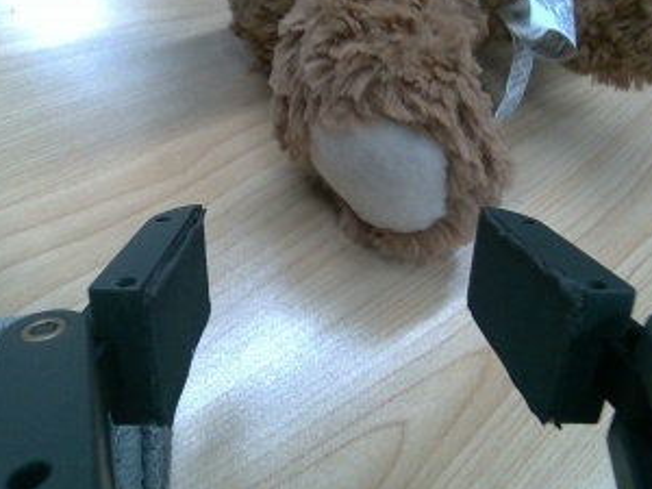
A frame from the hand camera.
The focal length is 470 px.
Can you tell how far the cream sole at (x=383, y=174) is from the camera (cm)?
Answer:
14.6 cm
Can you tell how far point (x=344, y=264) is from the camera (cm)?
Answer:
17.3 cm
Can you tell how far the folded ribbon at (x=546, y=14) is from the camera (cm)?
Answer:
15.4 cm
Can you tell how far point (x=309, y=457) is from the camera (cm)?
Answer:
13.4 cm
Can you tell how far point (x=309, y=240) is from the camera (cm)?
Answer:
17.6 cm
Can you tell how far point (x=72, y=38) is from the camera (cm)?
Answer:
22.5 cm
